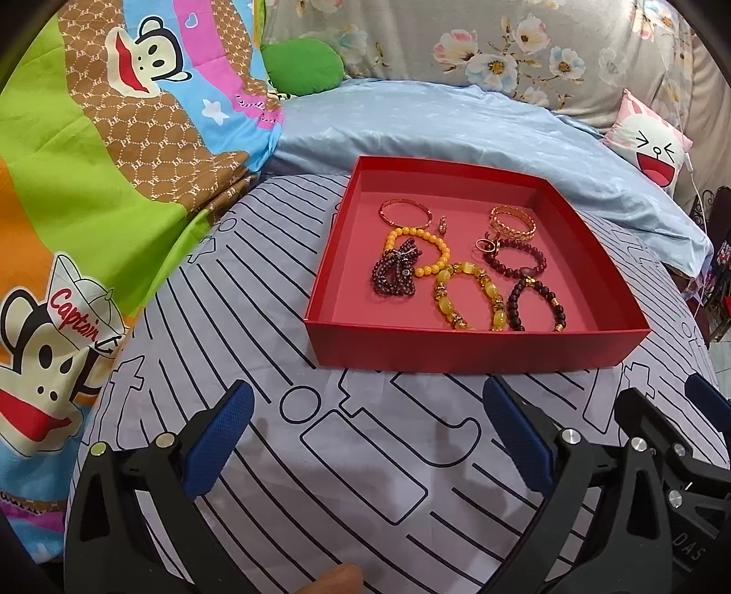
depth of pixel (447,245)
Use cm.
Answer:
Close to 25.7 cm.
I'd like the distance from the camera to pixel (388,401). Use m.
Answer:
Approximately 0.160 m.
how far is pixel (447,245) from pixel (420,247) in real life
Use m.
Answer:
Roughly 0.027 m in a straight line.
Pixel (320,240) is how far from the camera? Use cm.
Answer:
Close to 26.7 cm.
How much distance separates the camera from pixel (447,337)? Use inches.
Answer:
Depth: 5.4 in.
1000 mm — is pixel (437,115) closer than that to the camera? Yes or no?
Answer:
yes
